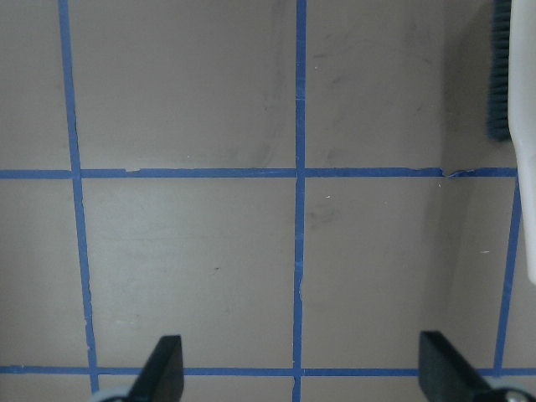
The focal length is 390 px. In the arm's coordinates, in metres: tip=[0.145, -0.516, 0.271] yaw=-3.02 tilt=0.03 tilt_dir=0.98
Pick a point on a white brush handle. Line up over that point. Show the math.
White brush handle: at (522, 64)
Spot straight below the gripper: (286, 224)
Offset right in the image ≈ 0.214 m
Offset up in the image ≈ 0.155 m
Image right, in the arm's axes = (cos(yaw), sin(yaw)) = (cos(-3.02), sin(-3.02)) = (-0.993, -0.121)
Image up, in the arm's axes = (-sin(yaw), cos(yaw)) = (0.121, -0.993)
Move = offset right × image right + offset up × image up = 0.214 × (-0.993, -0.121) + 0.155 × (0.121, -0.993) = (-0.194, -0.180) m
New position = tip + move = (0.145, -0.516) + (-0.194, -0.180) = (-0.049, -0.696) m
Distance to move = √((-0.194)² + (-0.180)²) = 0.265 m
Lined up before the move (within 0.02 m)? 0.265 ≥ 0.02, so no
